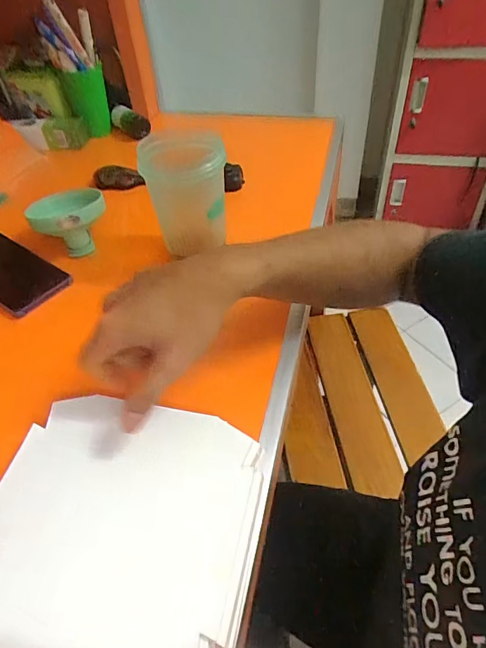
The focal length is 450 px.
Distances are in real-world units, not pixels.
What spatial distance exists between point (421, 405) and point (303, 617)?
1.982 feet

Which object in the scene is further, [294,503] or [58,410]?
[294,503]

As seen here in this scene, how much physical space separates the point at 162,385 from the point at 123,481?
0.264 feet

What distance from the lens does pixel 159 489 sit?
339mm

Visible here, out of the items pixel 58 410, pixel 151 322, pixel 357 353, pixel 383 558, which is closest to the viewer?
pixel 151 322

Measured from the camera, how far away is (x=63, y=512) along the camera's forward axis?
0.32 metres

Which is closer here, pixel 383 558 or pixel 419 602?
pixel 419 602

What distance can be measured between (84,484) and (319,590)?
0.43 meters

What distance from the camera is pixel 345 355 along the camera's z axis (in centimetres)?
103.2

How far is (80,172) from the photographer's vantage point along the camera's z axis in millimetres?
738

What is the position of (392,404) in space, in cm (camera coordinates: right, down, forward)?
(35.5, 19.1, 105.5)

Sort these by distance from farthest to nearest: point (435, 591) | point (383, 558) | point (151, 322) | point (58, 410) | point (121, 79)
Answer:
point (121, 79) → point (383, 558) → point (58, 410) → point (151, 322) → point (435, 591)

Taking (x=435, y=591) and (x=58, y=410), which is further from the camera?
(x=58, y=410)

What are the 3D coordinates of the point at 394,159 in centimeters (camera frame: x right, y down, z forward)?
(51.7, -56.0, 152.1)

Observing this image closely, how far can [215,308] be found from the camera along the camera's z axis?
1.055ft

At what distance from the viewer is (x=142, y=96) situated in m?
0.84

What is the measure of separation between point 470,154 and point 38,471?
5.399 feet

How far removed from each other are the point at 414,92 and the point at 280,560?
1.25 metres

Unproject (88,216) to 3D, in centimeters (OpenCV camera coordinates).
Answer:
(-18.5, -12.8, 53.2)

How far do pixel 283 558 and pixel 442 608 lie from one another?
43.9cm

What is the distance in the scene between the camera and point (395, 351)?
1000 millimetres

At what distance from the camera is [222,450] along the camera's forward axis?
0.35 meters

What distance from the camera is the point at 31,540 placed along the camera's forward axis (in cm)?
30.9
